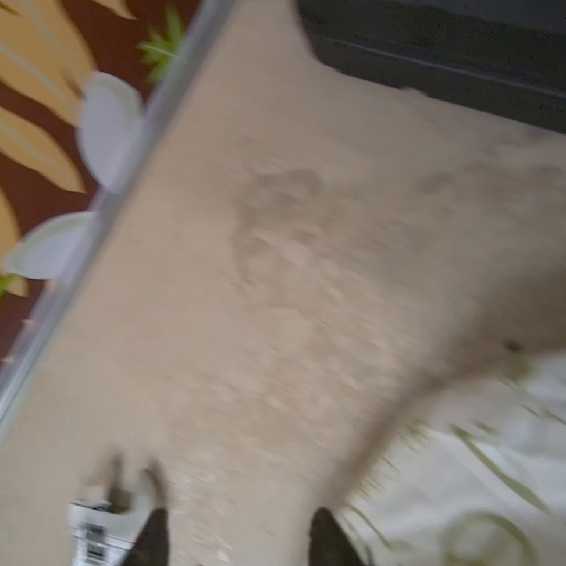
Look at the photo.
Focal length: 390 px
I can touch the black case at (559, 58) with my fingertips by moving 0.133 m to the right, 0.103 m up and 0.126 m forward.
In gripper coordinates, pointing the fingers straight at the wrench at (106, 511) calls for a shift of 0.078 m to the left and 0.116 m down.
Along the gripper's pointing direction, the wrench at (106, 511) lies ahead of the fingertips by 0.095 m.
